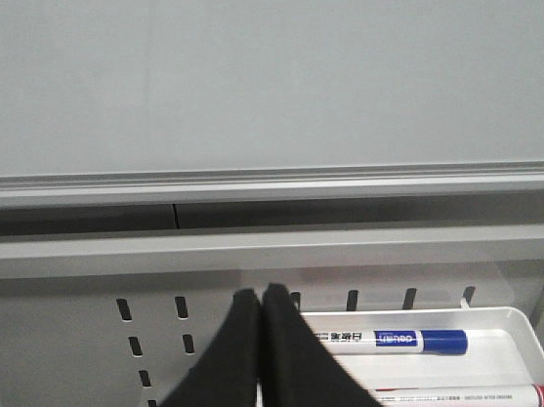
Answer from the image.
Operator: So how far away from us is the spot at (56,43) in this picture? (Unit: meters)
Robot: 0.219 meters.
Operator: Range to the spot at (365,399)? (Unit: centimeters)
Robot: 7.0 centimeters.
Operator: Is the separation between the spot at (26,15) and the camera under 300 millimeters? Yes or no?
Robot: Yes.
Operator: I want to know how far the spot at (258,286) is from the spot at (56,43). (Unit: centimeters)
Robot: 19.6 centimeters.
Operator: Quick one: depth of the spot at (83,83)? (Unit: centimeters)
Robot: 23.1 centimeters.
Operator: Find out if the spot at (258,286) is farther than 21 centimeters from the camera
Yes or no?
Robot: Yes.
